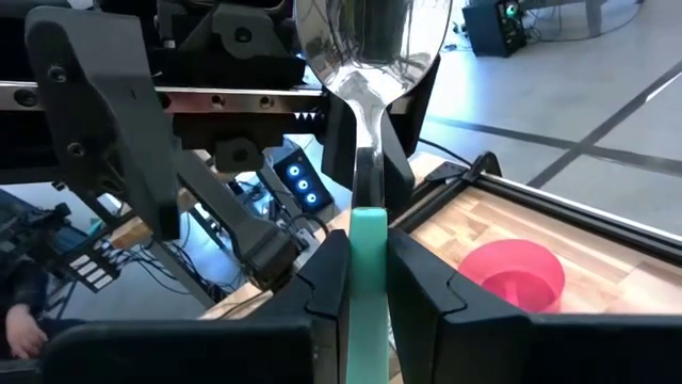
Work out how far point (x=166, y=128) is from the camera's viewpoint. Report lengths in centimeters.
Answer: Roughly 8.4 centimeters.
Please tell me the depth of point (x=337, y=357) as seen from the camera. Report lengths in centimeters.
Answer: Around 6.4 centimeters.
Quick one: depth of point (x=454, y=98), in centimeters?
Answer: Estimated at 300.4 centimeters.
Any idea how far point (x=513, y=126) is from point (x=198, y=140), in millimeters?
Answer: They're about 2423 millimeters apart.
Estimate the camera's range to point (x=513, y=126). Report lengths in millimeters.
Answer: I'd estimate 2228 millimeters.
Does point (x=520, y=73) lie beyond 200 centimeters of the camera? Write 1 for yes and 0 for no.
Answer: 1
